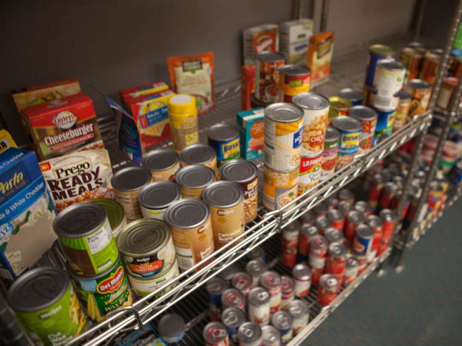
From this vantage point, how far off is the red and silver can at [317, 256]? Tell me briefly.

It's roughly 115.1 cm from the lens.

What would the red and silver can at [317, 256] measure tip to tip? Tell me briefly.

Somewhere around 12.5 cm.

